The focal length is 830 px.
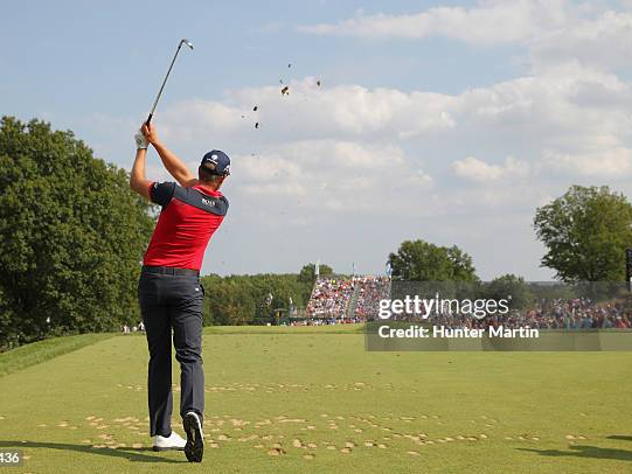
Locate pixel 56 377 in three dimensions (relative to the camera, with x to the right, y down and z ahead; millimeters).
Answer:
(-4713, 2558, 15085)

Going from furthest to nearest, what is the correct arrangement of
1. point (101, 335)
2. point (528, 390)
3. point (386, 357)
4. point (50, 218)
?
point (50, 218), point (101, 335), point (386, 357), point (528, 390)

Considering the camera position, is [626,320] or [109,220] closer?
[626,320]

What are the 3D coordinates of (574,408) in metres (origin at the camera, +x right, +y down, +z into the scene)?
(3.49, 2.31, 11.35)

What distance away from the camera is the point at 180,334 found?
765 centimetres

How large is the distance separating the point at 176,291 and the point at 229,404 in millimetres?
4008

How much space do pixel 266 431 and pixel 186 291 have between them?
2034mm

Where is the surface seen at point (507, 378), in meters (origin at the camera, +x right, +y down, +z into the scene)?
(3.63, 2.69, 15.91)

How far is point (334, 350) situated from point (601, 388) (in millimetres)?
11010

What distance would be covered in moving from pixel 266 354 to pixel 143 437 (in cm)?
1360

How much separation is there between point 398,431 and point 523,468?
2.16 meters

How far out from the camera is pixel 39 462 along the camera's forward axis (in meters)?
6.81

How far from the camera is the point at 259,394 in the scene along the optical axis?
489 inches

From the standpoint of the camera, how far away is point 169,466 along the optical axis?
22.2 ft

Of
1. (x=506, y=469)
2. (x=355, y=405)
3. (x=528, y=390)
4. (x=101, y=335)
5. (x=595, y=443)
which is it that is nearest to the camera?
(x=506, y=469)

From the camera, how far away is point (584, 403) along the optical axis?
1189cm

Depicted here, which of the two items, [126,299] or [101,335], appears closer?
[101,335]

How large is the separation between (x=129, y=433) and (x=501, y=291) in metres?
28.6

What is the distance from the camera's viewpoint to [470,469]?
6.86 metres

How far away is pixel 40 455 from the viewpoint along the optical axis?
7140 millimetres

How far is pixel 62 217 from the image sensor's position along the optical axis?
47.5 m

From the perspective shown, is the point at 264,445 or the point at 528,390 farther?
the point at 528,390

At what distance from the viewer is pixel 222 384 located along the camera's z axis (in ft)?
45.6
